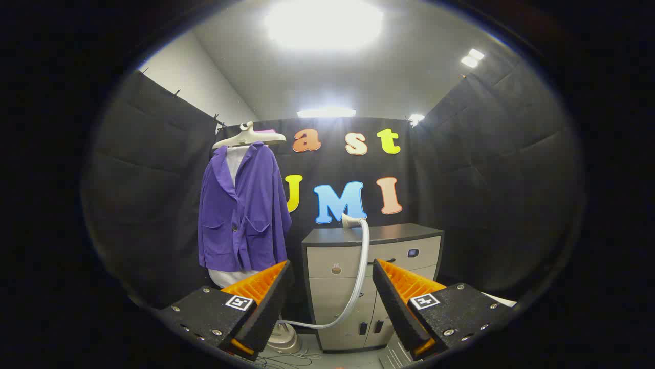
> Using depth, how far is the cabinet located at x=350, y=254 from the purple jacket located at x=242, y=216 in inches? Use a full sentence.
The distance separating the cabinet located at x=350, y=254 and the purple jacket located at x=242, y=216 is roughly 15.9 in.
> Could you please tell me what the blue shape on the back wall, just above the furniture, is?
It is a large blue letter M.
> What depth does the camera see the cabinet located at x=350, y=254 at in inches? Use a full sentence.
The camera sees the cabinet located at x=350, y=254 at a depth of 20.4 in.
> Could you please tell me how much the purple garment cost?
I can't tell its price from the photo.
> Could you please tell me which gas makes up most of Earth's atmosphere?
Nitrogen.
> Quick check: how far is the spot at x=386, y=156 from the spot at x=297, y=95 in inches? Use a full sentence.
Between the spot at x=386, y=156 and the spot at x=297, y=95, the distance is 93.3 in.
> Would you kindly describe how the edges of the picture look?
Dark, with a rounded fisheye border.
